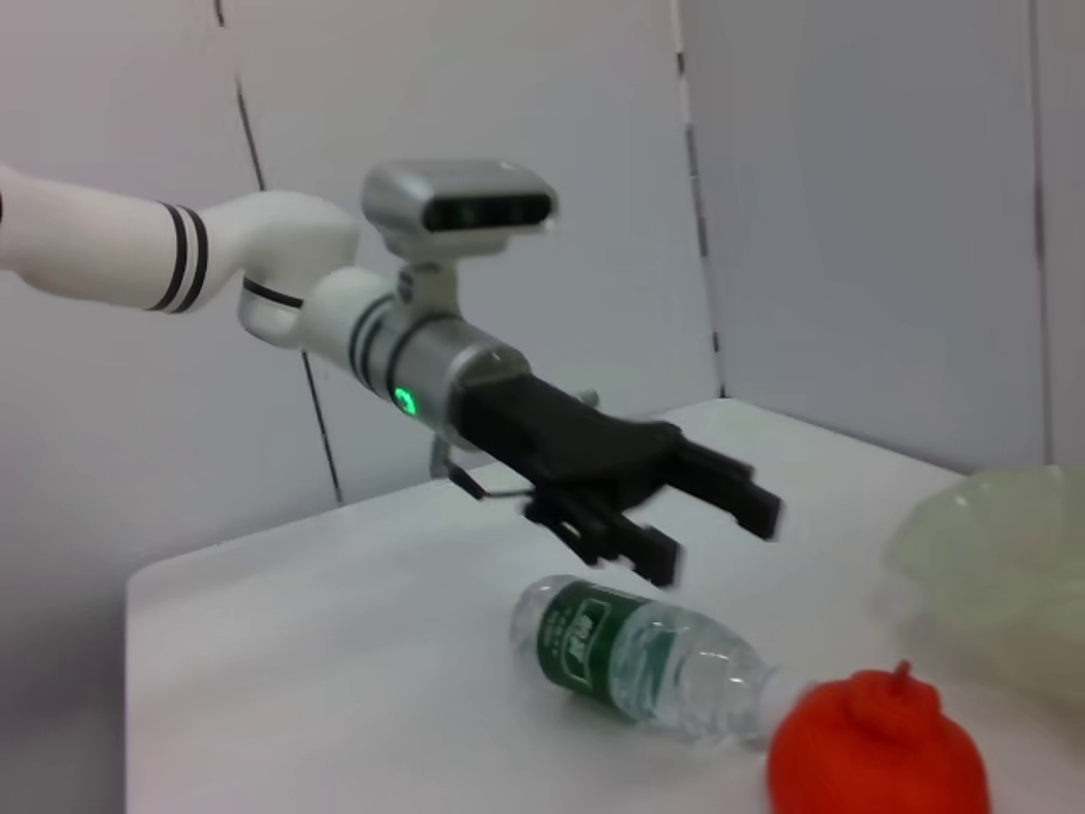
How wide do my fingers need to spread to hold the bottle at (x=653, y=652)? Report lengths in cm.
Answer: It's about 6.1 centimeters across.
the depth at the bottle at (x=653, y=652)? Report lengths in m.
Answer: That's 0.493 meters.
